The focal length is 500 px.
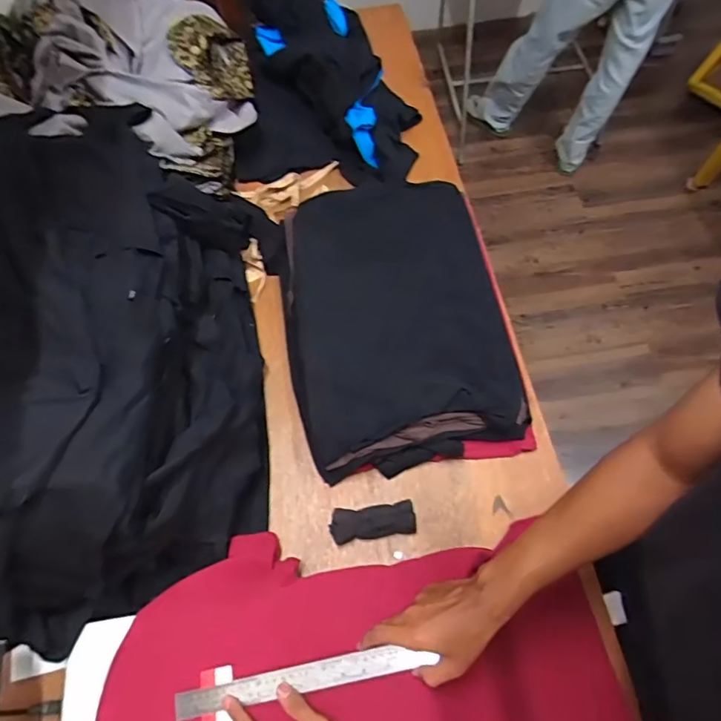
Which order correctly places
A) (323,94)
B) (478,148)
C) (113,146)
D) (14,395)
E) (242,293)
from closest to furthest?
(14,395)
(113,146)
(242,293)
(323,94)
(478,148)

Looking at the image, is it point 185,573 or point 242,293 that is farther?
point 242,293

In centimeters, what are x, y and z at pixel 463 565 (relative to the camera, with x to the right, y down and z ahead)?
(14.1, 28.2, 68.7)

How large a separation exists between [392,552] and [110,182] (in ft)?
2.186

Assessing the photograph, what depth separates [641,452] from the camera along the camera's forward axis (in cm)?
46.3

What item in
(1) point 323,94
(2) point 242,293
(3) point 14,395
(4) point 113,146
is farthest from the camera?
(1) point 323,94

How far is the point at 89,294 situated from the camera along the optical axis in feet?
1.995

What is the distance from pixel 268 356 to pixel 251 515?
12.99 inches

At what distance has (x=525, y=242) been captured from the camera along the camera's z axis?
1.977m

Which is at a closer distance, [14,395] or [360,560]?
[14,395]

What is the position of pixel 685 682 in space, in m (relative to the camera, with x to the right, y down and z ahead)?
(0.276, 0.274, 0.426)

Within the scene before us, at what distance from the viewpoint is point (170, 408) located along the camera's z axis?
0.675 m

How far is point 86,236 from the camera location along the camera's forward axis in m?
0.631

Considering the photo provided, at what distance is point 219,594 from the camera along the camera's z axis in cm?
67.5

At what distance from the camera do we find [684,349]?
69.38 inches

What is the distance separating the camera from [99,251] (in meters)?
0.632

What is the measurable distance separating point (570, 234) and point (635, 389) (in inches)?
26.96

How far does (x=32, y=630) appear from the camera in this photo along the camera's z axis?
0.669 m

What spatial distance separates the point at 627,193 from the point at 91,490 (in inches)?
91.74

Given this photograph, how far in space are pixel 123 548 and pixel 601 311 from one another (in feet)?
5.816

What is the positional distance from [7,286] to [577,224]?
1.991m

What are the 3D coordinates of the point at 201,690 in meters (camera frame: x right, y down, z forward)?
(-0.190, 0.393, 0.597)

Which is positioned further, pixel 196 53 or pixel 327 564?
pixel 196 53
